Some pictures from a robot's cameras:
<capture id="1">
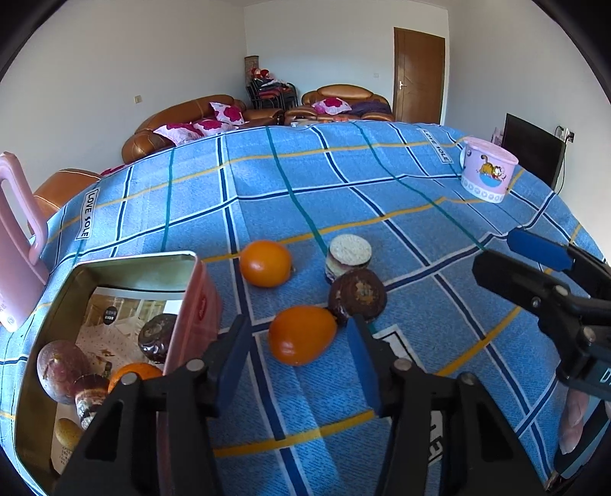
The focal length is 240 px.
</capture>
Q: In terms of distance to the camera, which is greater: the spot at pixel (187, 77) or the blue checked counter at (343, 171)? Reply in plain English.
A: For the spot at pixel (187, 77) versus the blue checked counter at (343, 171), the deeper object is the spot at pixel (187, 77).
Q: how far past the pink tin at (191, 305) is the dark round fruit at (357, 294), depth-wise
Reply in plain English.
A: Relative to the pink tin at (191, 305), the dark round fruit at (357, 294) is further back by 1.0 inches.
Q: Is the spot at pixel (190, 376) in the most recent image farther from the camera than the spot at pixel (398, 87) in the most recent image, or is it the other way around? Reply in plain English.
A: Between the spot at pixel (190, 376) in the most recent image and the spot at pixel (398, 87) in the most recent image, the object deeper in the scene is the spot at pixel (398, 87) in the most recent image.
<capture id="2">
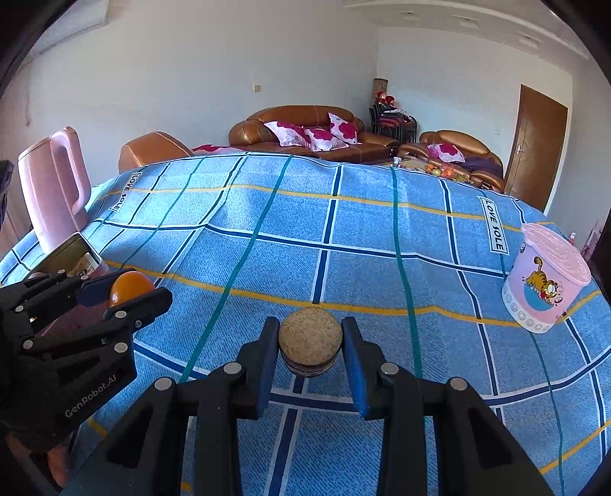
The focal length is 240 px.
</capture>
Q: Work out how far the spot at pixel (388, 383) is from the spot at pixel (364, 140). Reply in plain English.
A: Measured point to point, the spot at pixel (388, 383) and the spot at pixel (364, 140) are 129.9 inches apart.
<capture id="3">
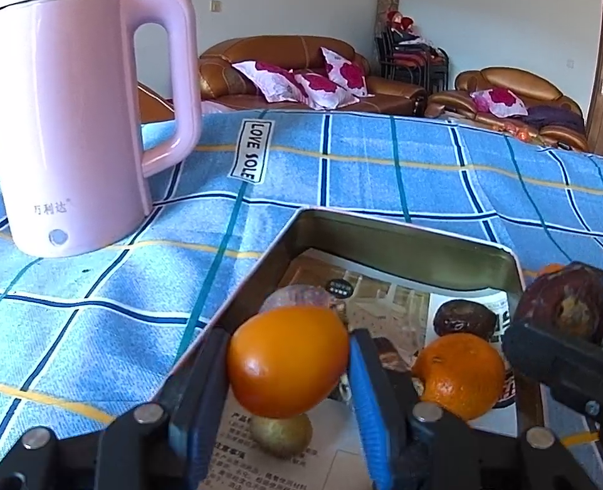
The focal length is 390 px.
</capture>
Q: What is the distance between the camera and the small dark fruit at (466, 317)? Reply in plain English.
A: Measured from the camera, the small dark fruit at (466, 317) is 7.8 inches away.
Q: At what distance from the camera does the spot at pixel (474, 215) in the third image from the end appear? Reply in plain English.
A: The camera is separated from the spot at pixel (474, 215) in the third image from the end by 9.3 inches.
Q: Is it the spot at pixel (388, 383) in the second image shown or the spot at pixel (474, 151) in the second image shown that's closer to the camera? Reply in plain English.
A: In the comparison between the spot at pixel (388, 383) in the second image shown and the spot at pixel (474, 151) in the second image shown, the closer to the camera is the spot at pixel (388, 383) in the second image shown.
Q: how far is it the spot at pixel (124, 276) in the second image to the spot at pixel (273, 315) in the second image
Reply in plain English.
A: Taking depth into account, the spot at pixel (124, 276) in the second image and the spot at pixel (273, 315) in the second image are 4.6 inches apart.
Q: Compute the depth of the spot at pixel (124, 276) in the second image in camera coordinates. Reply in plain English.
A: In camera coordinates, the spot at pixel (124, 276) in the second image has a depth of 5.0 inches.
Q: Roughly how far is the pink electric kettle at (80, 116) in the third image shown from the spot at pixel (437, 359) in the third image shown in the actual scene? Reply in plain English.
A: distance from the pink electric kettle at (80, 116) in the third image shown to the spot at pixel (437, 359) in the third image shown is roughly 11.2 inches
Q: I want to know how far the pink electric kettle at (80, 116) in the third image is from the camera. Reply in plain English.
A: The camera is separated from the pink electric kettle at (80, 116) in the third image by 9.5 inches.
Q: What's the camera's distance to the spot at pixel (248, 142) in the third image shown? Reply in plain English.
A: By my estimate, the spot at pixel (248, 142) in the third image shown is 15.8 inches from the camera.
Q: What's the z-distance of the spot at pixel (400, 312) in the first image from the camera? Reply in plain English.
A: The photo places the spot at pixel (400, 312) in the first image at a depth of 6.0 inches.
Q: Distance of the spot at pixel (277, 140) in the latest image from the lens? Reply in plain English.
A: The spot at pixel (277, 140) in the latest image is at a depth of 15.9 inches.
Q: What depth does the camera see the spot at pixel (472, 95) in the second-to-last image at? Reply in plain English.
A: From the lens, the spot at pixel (472, 95) in the second-to-last image is about 88.3 inches away.
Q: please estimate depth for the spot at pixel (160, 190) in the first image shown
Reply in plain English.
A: The estimated depth of the spot at pixel (160, 190) in the first image shown from the camera is 10.7 inches.
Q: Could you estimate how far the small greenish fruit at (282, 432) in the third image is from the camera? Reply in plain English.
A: The small greenish fruit at (282, 432) in the third image is at a depth of 5.6 inches.
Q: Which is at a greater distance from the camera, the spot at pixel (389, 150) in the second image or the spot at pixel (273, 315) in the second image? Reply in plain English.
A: Of the spot at pixel (389, 150) in the second image and the spot at pixel (273, 315) in the second image, the more remote from the camera is the spot at pixel (389, 150) in the second image.
